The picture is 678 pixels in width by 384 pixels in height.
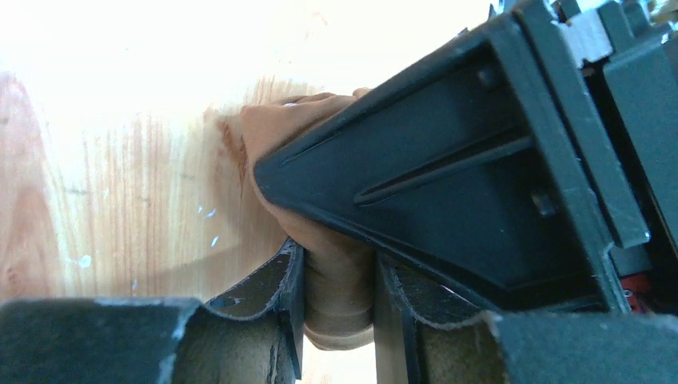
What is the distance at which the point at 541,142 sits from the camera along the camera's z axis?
0.071m

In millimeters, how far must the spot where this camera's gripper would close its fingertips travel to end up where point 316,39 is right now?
87

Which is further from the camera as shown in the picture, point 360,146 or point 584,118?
point 360,146

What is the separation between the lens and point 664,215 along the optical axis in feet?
0.250

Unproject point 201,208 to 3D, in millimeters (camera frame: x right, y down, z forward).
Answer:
(-53, 5, 126)

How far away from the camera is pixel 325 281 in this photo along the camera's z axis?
12.0 centimetres

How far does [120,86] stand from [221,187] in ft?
0.150

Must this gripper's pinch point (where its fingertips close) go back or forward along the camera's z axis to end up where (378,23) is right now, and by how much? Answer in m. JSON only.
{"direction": "forward", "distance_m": 0.029}

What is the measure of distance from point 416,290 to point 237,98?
95mm

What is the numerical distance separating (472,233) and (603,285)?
30 mm

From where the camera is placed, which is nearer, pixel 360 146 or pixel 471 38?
pixel 471 38

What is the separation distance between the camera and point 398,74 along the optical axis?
7.9 cm

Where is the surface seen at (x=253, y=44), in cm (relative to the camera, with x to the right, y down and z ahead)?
(-3.5, -5.8, 13.1)

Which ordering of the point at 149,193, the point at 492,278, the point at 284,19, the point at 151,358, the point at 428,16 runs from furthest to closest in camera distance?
the point at 428,16, the point at 284,19, the point at 149,193, the point at 492,278, the point at 151,358

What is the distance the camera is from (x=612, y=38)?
70mm

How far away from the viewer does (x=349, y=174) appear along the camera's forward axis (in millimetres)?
97

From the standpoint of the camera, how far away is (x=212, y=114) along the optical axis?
0.405ft

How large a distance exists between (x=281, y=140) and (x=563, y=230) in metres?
0.082

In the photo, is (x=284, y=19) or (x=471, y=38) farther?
(x=284, y=19)

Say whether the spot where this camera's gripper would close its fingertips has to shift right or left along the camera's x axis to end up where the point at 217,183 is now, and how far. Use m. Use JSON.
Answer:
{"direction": "left", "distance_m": 0.047}

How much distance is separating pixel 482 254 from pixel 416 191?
0.078ft

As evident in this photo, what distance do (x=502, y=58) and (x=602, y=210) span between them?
0.040 m

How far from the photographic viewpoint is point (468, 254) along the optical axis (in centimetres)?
9.3

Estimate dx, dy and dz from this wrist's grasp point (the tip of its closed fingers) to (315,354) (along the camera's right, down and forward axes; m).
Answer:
(-0.014, 0.066, 0.033)

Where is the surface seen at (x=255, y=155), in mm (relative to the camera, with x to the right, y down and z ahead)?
(-30, -13, 115)

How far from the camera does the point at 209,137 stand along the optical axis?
125mm

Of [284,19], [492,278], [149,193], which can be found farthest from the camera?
[284,19]
